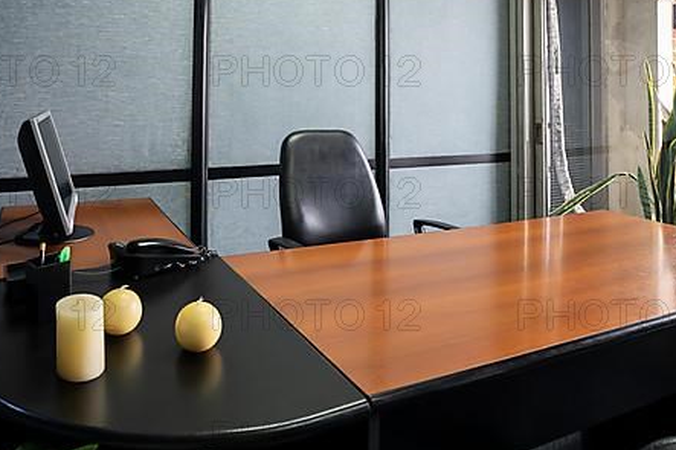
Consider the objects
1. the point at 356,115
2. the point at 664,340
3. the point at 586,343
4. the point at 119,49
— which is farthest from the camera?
the point at 356,115

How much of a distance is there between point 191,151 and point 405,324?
204cm

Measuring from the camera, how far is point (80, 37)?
283 cm

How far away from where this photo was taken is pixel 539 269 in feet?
5.60

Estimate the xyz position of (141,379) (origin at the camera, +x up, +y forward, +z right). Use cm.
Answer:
(-23, 102, -30)

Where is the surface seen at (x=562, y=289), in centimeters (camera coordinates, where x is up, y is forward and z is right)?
(-15, 152, 52)

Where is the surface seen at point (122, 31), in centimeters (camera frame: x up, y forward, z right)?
(83, 291, -92)

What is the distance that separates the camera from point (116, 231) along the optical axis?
2239mm

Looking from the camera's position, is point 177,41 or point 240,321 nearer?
point 240,321

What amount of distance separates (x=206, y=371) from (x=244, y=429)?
0.20m

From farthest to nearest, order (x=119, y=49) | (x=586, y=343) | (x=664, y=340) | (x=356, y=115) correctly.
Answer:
(x=356, y=115), (x=119, y=49), (x=664, y=340), (x=586, y=343)

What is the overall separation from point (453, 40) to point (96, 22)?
6.16 feet

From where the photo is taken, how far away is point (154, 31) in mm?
2972

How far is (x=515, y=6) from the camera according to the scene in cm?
385

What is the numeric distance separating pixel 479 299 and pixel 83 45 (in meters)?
2.16

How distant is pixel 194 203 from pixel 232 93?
1.80 feet

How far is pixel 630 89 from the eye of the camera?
3.31 m

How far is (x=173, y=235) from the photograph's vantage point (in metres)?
2.16

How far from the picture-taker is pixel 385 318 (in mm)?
1336

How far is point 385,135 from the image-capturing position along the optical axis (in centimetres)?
352

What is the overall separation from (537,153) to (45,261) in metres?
3.13

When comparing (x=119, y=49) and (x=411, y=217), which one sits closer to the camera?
(x=119, y=49)

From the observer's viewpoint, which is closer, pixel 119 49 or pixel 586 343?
pixel 586 343
